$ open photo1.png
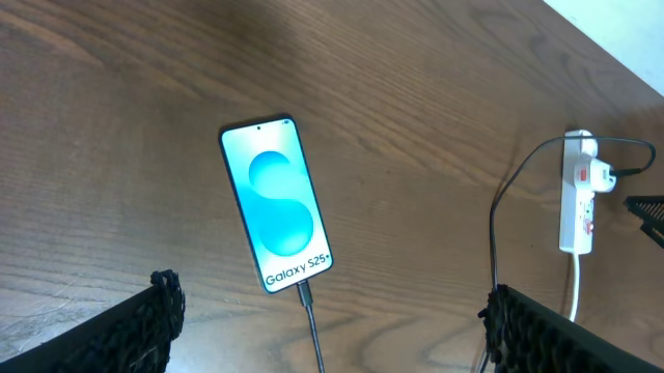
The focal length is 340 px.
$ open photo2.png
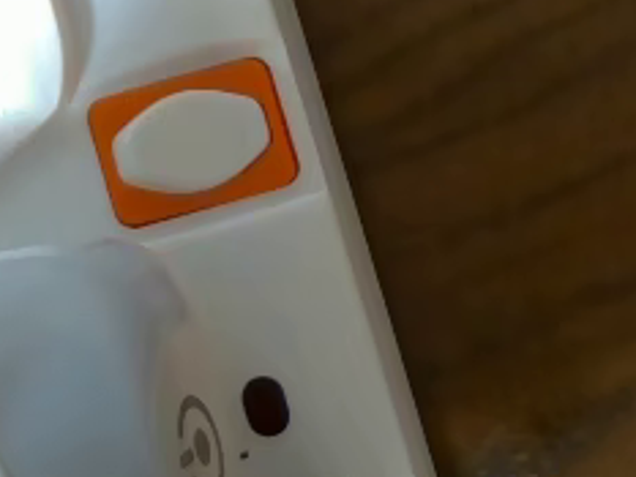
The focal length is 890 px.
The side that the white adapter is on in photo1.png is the right.
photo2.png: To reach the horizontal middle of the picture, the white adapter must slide right.
